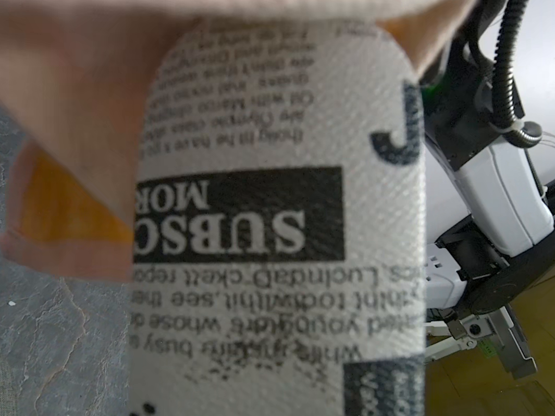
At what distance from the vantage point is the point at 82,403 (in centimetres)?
27.6

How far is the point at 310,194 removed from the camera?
0.064 metres

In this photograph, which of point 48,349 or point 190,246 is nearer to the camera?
point 190,246

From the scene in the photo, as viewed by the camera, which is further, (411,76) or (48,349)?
(48,349)

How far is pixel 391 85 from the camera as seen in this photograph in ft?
0.221

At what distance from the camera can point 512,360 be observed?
610 mm

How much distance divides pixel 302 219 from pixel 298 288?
12mm

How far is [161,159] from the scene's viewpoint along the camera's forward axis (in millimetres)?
70

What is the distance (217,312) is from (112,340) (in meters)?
0.336

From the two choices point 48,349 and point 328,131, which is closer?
point 328,131

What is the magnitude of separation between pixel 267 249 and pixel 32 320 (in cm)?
31.4

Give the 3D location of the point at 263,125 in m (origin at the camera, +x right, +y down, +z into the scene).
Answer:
(-0.003, -0.014, 0.066)

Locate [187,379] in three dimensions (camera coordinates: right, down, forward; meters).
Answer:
(-0.017, 0.030, 0.062)

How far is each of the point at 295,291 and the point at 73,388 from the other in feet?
1.007

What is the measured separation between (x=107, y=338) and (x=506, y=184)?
38.5 cm

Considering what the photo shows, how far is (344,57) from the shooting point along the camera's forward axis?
0.067 meters

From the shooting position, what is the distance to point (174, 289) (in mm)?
65

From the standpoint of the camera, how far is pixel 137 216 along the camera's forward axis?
7.1 centimetres

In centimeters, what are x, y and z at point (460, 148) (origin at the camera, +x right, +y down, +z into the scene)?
(13.6, -4.0, 26.8)

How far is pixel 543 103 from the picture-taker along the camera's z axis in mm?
619
